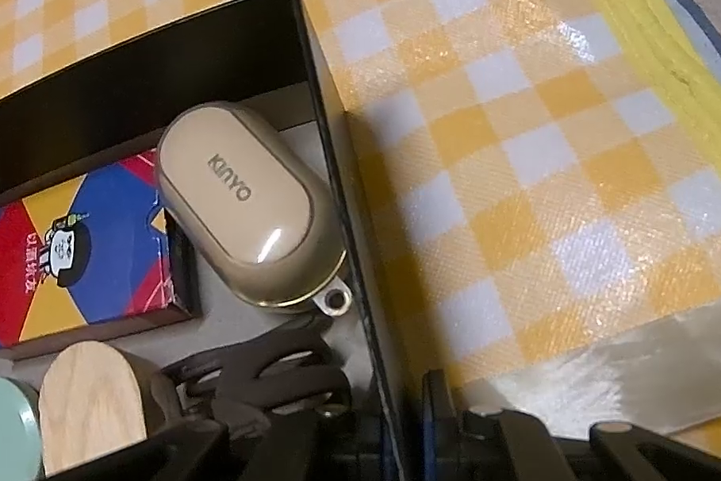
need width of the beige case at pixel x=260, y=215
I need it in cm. 4
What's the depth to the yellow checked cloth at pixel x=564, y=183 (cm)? 17
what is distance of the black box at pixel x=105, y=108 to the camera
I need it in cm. 17
